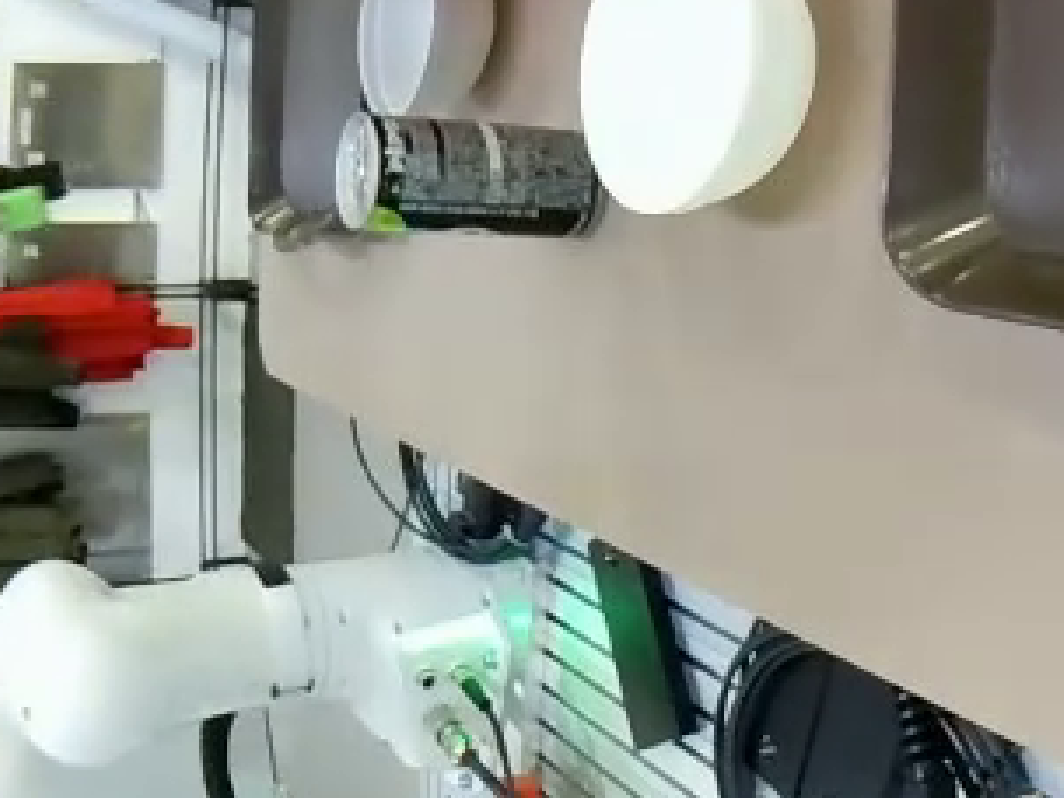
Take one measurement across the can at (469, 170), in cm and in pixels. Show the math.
Real span ≈ 4.6 cm
Edges: (468, 227), (470, 122)
Span in the image = √((470 − 468)² + (227 − 122)²) = 105 px
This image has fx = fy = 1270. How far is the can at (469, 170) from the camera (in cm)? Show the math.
Depth = focal length × real span ÷ span in the image = 1270 × 4.6 ÷ 105 = 55.6 cm
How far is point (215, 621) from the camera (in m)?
0.908
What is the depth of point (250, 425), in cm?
414.6
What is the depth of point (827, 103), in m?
0.440
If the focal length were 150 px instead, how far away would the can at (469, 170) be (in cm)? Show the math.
Depth = focal length × real span ÷ span in the image = 150 × 4.6 ÷ 105 = 6.6 cm
